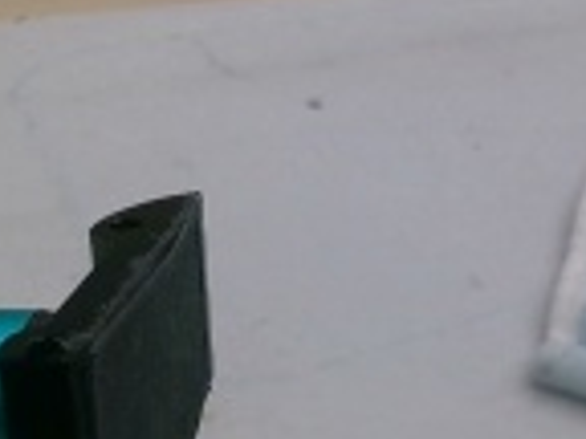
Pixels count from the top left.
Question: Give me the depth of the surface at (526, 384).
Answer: 0.207 m.

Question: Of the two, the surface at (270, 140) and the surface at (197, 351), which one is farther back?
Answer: The surface at (270, 140).

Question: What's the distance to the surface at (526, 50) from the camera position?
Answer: 0.357 m.

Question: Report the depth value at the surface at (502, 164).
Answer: 0.285 m.

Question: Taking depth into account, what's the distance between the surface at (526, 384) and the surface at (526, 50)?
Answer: 0.190 m.

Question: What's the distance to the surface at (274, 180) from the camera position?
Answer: 0.271 m.

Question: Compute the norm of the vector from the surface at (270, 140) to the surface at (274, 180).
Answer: 0.023 m.

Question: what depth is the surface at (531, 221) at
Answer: 0.261 m.

